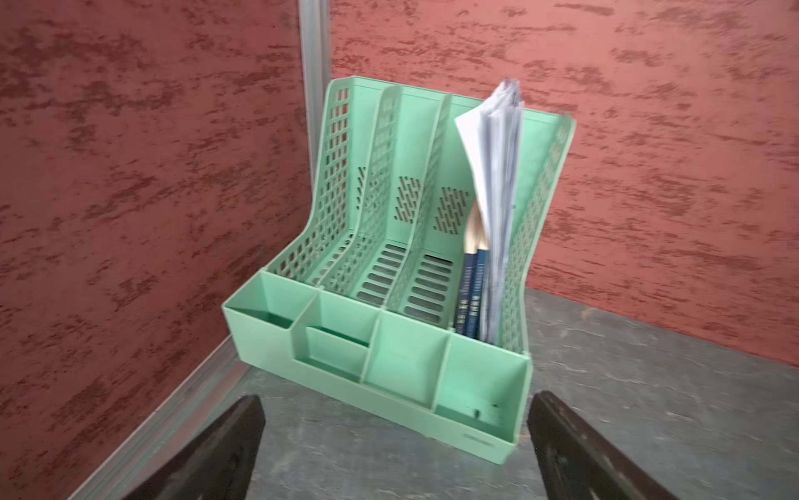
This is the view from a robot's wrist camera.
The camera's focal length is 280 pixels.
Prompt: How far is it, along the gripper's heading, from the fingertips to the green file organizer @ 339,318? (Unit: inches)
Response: 8.1in along the approach axis.

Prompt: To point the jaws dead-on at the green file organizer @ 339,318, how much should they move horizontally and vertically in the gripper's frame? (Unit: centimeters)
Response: You'd move 6.9cm left and 13.7cm down.

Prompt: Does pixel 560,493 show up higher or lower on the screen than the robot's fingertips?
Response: Pixel 560,493 is lower in the picture.

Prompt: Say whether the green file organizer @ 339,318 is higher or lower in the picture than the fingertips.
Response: The green file organizer @ 339,318 is higher in the picture.

